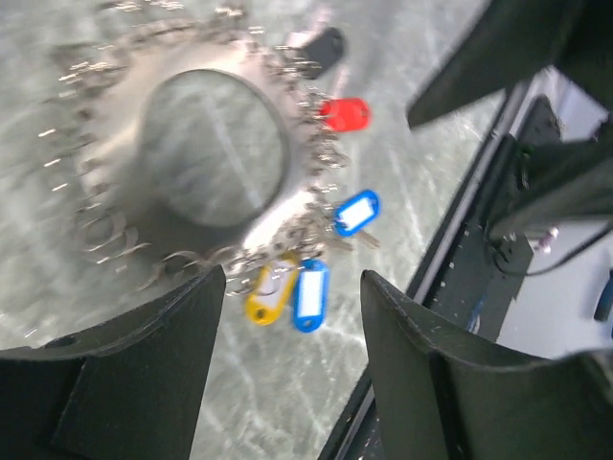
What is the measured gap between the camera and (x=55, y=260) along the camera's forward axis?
0.167 meters

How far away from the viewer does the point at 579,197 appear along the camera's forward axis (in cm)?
12.7

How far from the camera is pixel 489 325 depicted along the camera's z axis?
378 mm

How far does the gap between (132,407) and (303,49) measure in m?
0.230

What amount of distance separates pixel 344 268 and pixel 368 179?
0.069m

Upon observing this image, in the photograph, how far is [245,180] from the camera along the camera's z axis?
0.724ft

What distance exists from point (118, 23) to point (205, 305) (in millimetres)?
148

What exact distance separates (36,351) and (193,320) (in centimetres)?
4.7

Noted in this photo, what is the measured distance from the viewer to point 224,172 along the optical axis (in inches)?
8.39

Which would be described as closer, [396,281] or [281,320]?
[281,320]

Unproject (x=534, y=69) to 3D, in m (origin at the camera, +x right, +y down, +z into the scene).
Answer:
(0.106, -0.075, 0.171)

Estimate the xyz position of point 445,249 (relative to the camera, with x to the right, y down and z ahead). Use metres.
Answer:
(0.130, 0.016, 0.347)

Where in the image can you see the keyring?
(105,220)

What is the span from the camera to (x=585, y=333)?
546 millimetres

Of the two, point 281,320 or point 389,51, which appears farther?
point 389,51

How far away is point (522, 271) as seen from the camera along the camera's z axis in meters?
0.417

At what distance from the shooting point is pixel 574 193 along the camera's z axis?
0.124 metres

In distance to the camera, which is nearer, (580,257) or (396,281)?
(396,281)
